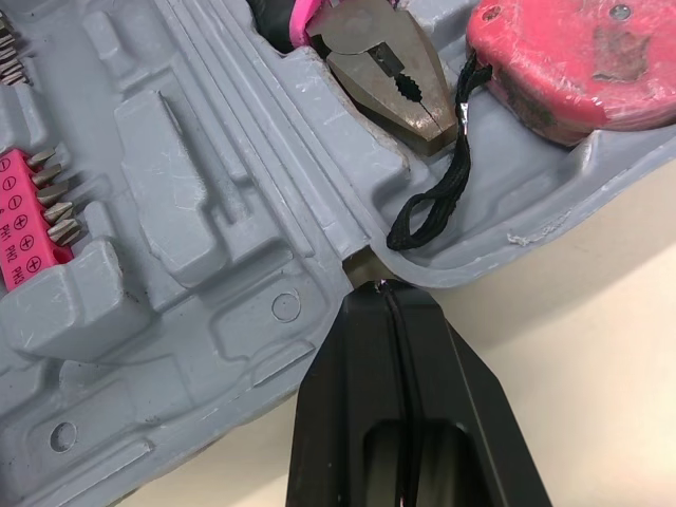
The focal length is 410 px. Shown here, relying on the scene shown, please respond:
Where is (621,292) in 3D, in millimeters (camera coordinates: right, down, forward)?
(68, 10, 100)

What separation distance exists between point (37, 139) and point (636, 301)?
176 mm

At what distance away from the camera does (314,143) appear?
111 mm

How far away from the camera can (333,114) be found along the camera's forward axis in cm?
11.4

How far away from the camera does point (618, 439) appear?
0.299 feet

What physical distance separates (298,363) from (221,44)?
0.097 meters

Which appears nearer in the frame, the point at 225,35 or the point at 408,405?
the point at 408,405

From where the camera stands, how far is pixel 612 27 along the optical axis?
3.92 inches

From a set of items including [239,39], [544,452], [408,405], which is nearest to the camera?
[408,405]

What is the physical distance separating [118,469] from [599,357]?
114mm

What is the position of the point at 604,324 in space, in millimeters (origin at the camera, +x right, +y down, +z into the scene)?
(63, 17, 99)

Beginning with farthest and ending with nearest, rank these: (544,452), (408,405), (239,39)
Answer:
(239,39)
(544,452)
(408,405)

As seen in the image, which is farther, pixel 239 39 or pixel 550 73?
pixel 239 39

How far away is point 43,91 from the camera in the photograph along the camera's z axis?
5.56 inches

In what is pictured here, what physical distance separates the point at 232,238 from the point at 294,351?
0.034 m

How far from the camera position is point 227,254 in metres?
0.108

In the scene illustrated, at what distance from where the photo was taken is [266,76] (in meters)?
0.120

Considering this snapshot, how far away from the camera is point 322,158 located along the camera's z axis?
4.29 inches

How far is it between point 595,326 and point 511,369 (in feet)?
0.074

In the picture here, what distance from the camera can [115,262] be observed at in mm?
111

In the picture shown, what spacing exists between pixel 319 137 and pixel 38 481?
4.50 inches

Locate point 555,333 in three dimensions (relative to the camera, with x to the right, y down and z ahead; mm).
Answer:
(52, 19, 100)
